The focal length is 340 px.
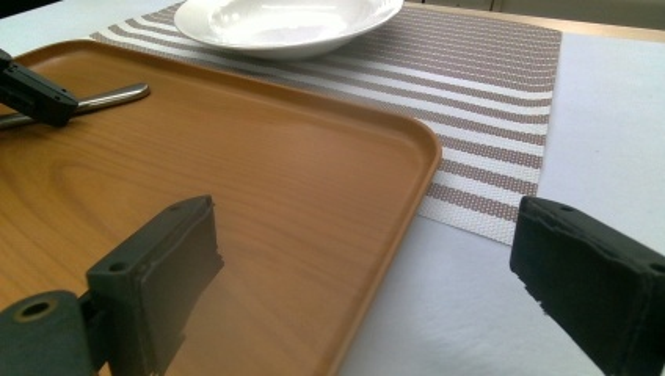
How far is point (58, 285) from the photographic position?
149 millimetres

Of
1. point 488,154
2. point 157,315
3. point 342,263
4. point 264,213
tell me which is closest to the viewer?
point 157,315

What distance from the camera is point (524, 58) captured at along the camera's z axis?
28.5 centimetres

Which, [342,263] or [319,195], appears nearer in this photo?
[342,263]

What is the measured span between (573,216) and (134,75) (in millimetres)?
322

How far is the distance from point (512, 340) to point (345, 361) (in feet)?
0.21

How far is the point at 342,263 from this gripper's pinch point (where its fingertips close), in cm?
4.9

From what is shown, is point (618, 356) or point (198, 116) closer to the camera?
point (618, 356)

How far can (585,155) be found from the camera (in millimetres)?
200

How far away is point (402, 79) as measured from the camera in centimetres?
26.9

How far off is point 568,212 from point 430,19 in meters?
0.33

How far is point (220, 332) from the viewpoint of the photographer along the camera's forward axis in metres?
0.13

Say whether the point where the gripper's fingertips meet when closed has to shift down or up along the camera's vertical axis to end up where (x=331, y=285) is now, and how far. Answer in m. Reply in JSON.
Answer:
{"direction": "down", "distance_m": 0.036}

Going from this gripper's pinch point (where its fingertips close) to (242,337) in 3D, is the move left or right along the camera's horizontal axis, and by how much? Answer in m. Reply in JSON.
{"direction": "left", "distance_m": 0.044}

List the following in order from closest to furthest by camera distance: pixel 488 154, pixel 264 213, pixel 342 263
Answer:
1. pixel 342 263
2. pixel 264 213
3. pixel 488 154

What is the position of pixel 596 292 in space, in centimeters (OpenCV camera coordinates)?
(5.6, 2.2, 7.1)

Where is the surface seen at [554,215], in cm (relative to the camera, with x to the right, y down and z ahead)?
(5.4, 0.7, 8.3)

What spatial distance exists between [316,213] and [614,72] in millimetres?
267

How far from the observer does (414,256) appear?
159 mm

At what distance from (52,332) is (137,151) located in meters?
0.19

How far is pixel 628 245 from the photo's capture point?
7.0cm

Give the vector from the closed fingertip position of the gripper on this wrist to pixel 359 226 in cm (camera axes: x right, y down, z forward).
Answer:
(0.5, 1.2, 5.4)

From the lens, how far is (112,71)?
296 mm

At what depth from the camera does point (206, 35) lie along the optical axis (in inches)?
11.76

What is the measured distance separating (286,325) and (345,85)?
7.45 inches

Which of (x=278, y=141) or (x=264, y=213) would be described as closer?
(x=264, y=213)

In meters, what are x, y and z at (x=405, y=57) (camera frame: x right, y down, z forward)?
(0.063, -0.113, 0.294)
